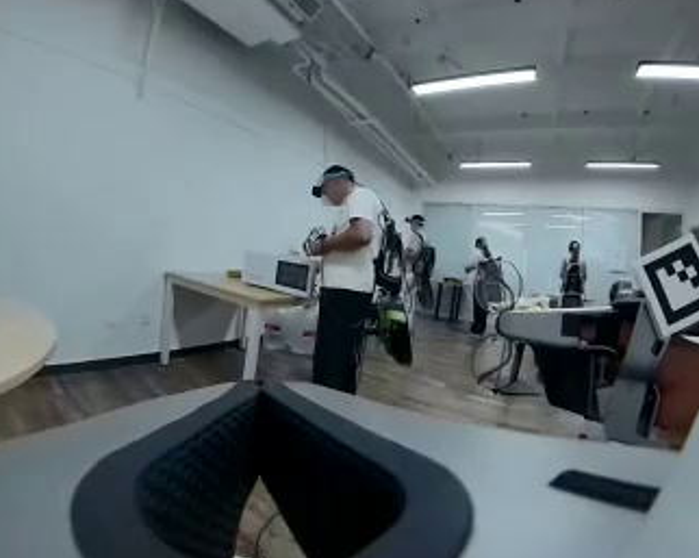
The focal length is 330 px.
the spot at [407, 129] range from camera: 5.81 meters
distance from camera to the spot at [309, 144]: 3.81 meters
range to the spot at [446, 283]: 6.76 meters
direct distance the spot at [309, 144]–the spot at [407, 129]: 2.79 meters
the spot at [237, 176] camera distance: 2.81 meters
